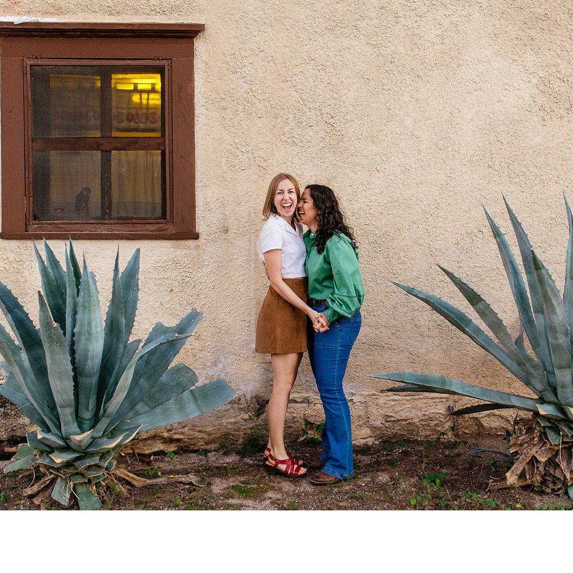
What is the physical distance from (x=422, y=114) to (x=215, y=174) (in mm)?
1269

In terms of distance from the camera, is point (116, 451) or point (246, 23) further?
point (246, 23)

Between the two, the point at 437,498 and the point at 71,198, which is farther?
the point at 71,198

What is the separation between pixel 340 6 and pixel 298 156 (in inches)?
35.8

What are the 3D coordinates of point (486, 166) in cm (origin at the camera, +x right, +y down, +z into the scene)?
(119, -71, 390)

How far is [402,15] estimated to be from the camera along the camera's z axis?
381 centimetres

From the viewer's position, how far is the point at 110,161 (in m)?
3.93

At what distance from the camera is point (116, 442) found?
3.04 meters

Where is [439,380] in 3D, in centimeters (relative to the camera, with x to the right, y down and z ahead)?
(73, 45, 318)

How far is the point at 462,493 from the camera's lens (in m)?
3.37

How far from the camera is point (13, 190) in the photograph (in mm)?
3833

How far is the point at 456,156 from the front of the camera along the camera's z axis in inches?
153

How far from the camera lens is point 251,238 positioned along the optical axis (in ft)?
12.8

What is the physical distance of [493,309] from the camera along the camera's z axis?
12.5ft

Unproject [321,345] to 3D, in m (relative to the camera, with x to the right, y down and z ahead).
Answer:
(0.18, 0.30, 3.39)

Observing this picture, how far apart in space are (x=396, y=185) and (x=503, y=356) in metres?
1.23

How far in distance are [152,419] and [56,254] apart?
1.21 m

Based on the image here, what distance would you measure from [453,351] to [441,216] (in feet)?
2.68

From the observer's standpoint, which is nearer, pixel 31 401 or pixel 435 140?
pixel 31 401

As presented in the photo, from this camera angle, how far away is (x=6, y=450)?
3931 millimetres

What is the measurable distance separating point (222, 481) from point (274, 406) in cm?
48
